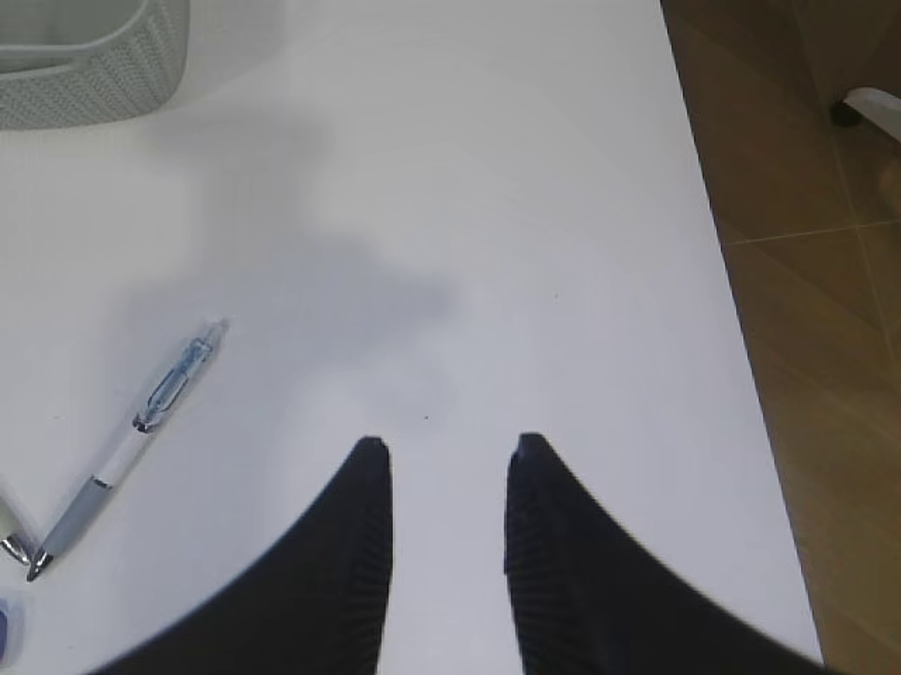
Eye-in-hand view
**Question:** Give the two-axis move, ignoring depth, that centers the gripper on the basket at pixel (x=85, y=72).
**Answer:** left by 16.3 cm, then up by 4.0 cm

**Question:** What's the lateral misalignment of the blue pen at pixel (x=134, y=438) relative to the jaws?
**Answer:** left by 15.4 cm

**Question:** How deep is the basket at pixel (x=85, y=72) relative to the fingertips, in the gripper's pointing direction?
**Answer:** roughly 24.5 cm

**Question:** How far must the end effector move forward until its tips are level with the blue pen at pixel (x=134, y=438)?
**Answer:** roughly 19.7 cm

